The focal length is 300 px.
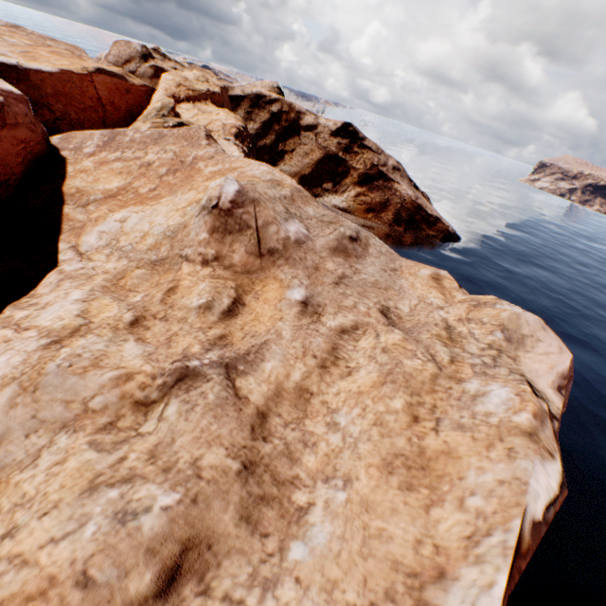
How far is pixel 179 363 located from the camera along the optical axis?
8336 millimetres

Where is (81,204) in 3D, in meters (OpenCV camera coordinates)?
(-11.14, -4.99, 15.27)

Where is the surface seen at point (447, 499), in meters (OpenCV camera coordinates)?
(3.12, 4.24, 6.54)

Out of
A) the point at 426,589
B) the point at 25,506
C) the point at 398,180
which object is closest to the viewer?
the point at 426,589

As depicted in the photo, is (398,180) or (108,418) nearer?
(108,418)

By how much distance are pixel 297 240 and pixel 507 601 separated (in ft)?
49.6

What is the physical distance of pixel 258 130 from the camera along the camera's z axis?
4006cm

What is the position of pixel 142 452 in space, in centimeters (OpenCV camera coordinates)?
(-357, 331, 673)

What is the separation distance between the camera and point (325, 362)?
31.0 ft

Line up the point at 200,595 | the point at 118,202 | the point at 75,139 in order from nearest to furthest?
the point at 200,595
the point at 118,202
the point at 75,139

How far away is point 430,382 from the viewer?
866cm

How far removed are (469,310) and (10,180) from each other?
22.6 m

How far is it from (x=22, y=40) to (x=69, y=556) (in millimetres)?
65490

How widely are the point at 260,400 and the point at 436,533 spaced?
4.88 m

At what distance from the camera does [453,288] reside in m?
13.0

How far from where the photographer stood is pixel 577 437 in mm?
18031

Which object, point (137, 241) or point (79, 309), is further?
point (137, 241)

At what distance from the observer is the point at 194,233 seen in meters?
12.2

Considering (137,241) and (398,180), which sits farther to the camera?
(398,180)

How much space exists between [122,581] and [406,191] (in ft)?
142

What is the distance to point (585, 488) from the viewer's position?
605 inches

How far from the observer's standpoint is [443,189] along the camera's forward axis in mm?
73625

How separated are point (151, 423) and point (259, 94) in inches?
1734
